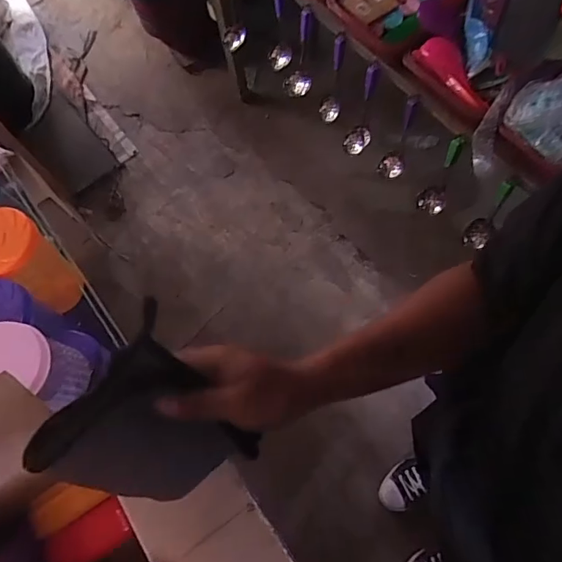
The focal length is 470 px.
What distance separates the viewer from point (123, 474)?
1.228ft

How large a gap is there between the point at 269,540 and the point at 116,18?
2159 mm

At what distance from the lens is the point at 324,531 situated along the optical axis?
1.274 metres

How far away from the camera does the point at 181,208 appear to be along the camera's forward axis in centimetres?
171.1

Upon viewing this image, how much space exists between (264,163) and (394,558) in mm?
1312

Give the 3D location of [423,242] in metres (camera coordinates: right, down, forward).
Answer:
(0.447, -0.120, 1.479)

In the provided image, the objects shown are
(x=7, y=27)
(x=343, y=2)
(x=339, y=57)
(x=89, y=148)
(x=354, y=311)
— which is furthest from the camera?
(x=7, y=27)

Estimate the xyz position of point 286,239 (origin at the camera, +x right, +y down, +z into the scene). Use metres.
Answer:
(0.018, -0.144, 1.624)

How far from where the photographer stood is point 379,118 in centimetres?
163.1

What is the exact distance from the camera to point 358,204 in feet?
5.638

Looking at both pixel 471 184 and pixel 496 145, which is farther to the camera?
pixel 471 184

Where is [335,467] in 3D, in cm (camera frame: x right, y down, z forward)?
(15.0, 51.8, 131.4)

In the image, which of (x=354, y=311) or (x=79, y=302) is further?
(x=354, y=311)

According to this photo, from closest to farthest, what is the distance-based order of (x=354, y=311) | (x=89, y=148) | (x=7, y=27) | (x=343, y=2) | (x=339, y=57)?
1. (x=343, y=2)
2. (x=339, y=57)
3. (x=354, y=311)
4. (x=89, y=148)
5. (x=7, y=27)

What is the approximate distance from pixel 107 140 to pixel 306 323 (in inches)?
42.40

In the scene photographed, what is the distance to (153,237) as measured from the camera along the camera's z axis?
1.668m

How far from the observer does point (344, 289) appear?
152.3 cm

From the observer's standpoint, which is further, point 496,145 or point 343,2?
point 343,2

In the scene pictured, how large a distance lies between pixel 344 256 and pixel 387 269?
5.54 inches

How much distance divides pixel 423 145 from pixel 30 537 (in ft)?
5.124

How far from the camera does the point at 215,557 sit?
0.438 metres

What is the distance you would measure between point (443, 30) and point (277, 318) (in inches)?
36.77

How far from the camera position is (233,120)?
1861 mm
